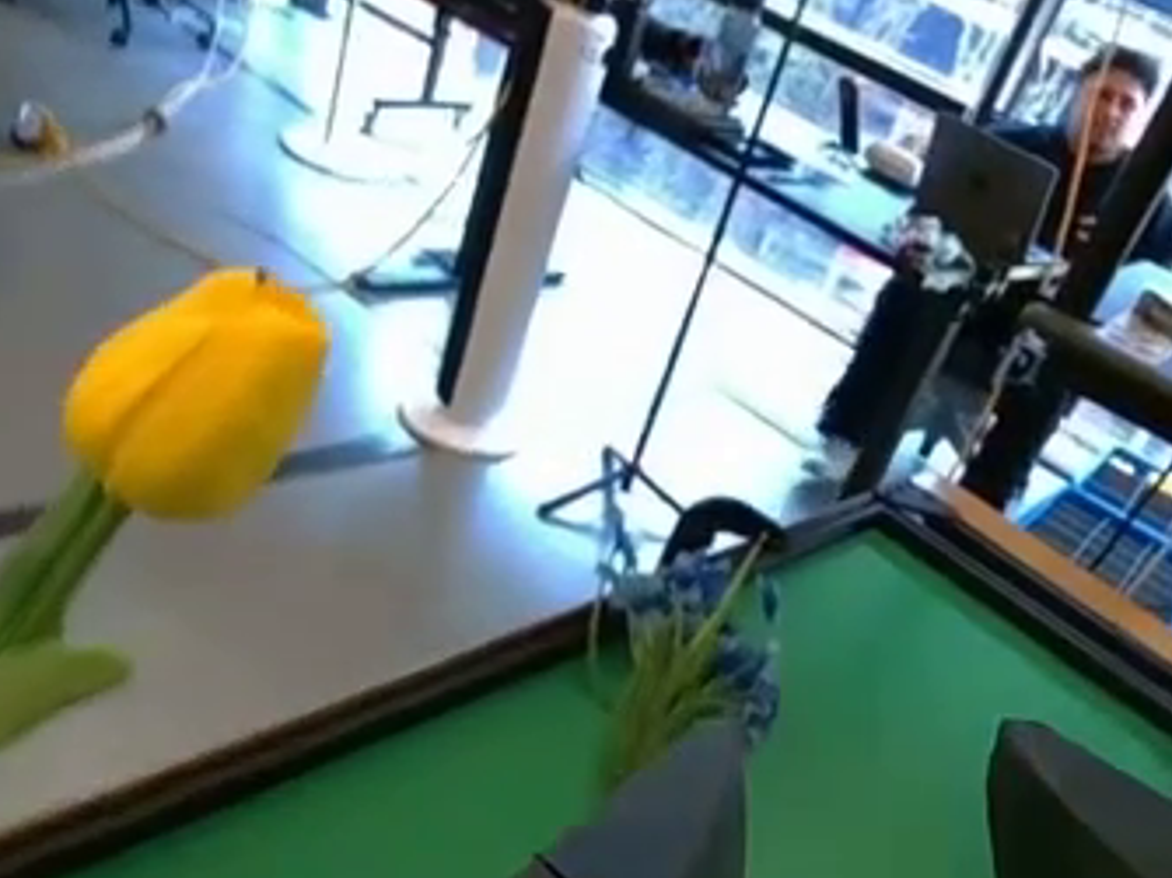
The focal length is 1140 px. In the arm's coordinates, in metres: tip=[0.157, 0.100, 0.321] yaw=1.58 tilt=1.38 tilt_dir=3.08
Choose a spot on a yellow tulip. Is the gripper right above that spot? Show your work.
Yellow tulip: at (201, 383)
Where the gripper would land: below the picture
Error right in the picture ≈ -0.093 m
Error up in the picture ≈ 0.094 m
Picture right, in the arm's axes = (cos(yaw), sin(yaw)) = (cos(1.58), sin(1.58)) = (-0.009, 1.000)
Picture up, in the arm's axes = (-sin(yaw), cos(yaw)) = (-1.000, -0.009)
Move = error right * picture right + error up * picture up = -0.093 * (-0.009, 1.000) + 0.094 * (-1.000, -0.009) = (-0.093, -0.094) m
New position = tip + move = (0.157, 0.100) + (-0.093, -0.094) = (0.064, 0.006) m
Distance to move = sqrt((-0.093)^2 + (-0.094)^2) = 0.132 m
Lined up (within 0.02 m)? 0.132 >= 0.02, so no
